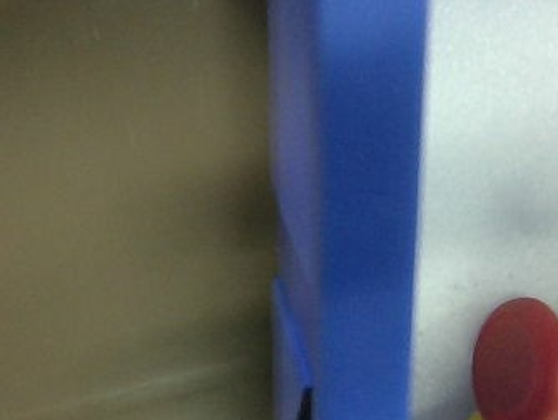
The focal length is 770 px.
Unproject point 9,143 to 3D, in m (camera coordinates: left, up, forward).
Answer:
(0.095, 0.024, 0.272)

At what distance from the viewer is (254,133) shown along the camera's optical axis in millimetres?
284

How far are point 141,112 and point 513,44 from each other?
13.8 centimetres

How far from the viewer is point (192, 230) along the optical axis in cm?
29.2

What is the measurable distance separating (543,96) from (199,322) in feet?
0.517

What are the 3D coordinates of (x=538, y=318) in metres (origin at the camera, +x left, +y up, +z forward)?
(-0.100, -0.042, 0.300)

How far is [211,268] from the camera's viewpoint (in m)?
0.299

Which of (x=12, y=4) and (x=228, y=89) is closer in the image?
(x=12, y=4)

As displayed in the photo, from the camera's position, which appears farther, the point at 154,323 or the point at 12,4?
the point at 154,323

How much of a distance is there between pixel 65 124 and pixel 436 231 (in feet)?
0.478

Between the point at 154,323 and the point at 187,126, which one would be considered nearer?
the point at 187,126

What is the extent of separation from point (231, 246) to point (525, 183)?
117 millimetres

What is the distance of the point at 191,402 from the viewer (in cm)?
31.6

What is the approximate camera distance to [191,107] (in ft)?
0.912

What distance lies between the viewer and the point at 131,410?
1.029ft

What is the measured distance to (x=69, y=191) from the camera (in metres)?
0.281

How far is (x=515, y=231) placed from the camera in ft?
1.012

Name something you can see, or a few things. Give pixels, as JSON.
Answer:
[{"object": "box wall", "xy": [368, 204]}]
